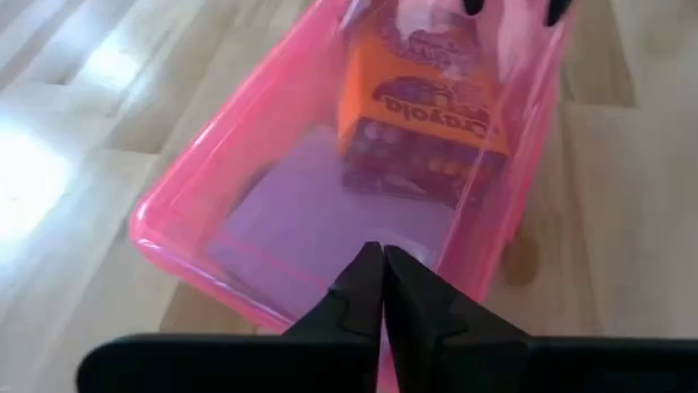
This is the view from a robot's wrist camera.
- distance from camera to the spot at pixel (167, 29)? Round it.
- approx. 23 centimetres
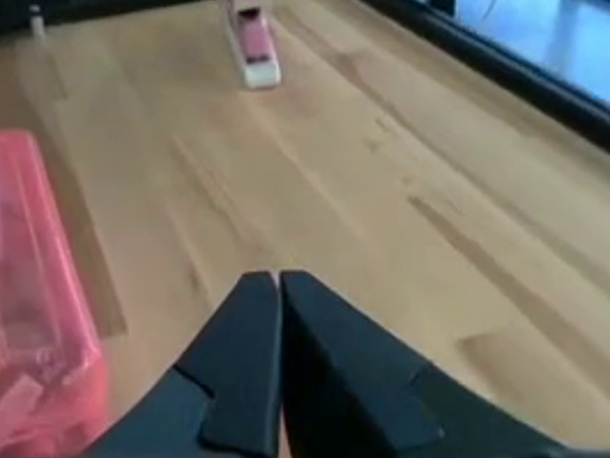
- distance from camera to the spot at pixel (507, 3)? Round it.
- approx. 347 centimetres
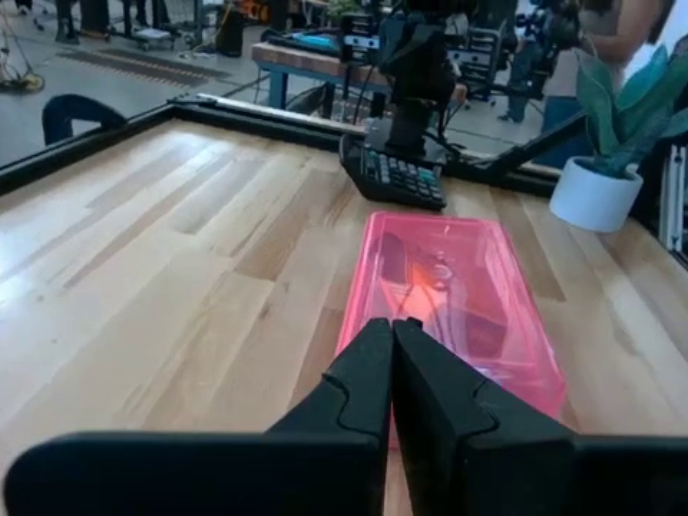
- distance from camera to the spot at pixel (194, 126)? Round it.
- approx. 69 centimetres
